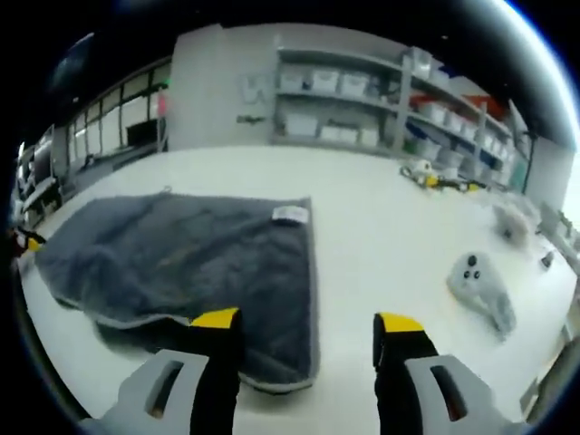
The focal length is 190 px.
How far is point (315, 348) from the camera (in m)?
0.126
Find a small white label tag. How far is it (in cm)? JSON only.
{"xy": [290, 213], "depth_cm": 28.2}
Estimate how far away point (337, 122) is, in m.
2.394
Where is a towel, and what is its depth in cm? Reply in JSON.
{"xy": [181, 262], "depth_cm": 19.0}
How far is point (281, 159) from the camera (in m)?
0.669
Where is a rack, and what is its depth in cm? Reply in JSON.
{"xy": [380, 91], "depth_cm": 209.1}
